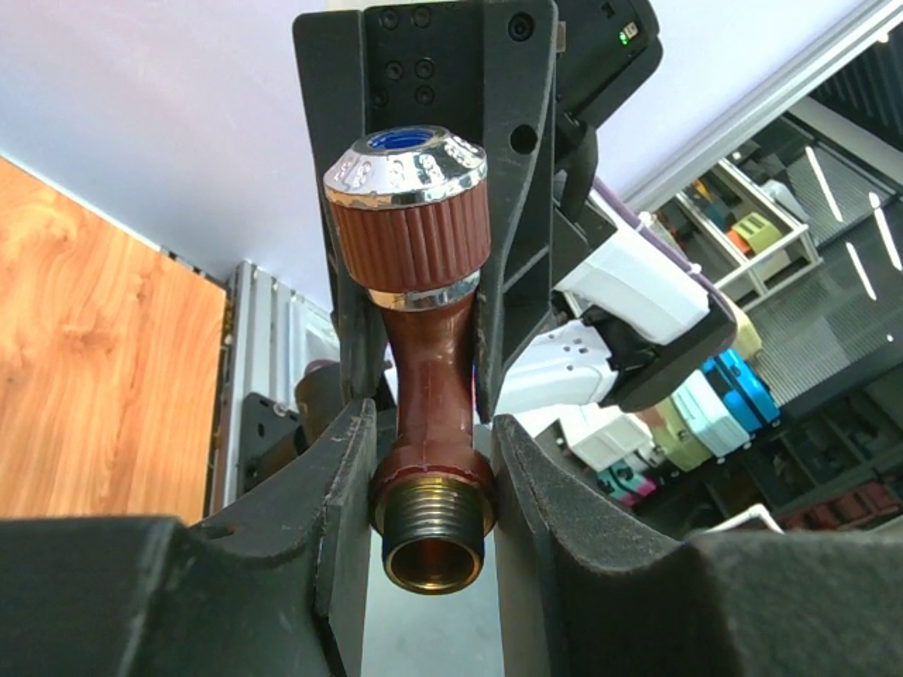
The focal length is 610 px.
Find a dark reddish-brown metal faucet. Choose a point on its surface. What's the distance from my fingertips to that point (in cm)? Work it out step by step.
Where the fingertips would meet: at (436, 420), depth ≈ 14.9 cm
Dark reddish-brown metal faucet: at (405, 182), depth ≈ 12.7 cm
Ahead = object depth - fingertip depth = 12.7 - 14.9 = -2.2 cm
Right of the fingertips ≈ -0.6 cm
Down from the fingertips ≈ -5.2 cm
Straight-line distance = √(ahead² + right² + down²) = √((-2.2)² + (-0.6)² + (-5.2)²) = 5.7 cm
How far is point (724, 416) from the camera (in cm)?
369.7
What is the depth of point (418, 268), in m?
0.135
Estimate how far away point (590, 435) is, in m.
3.781
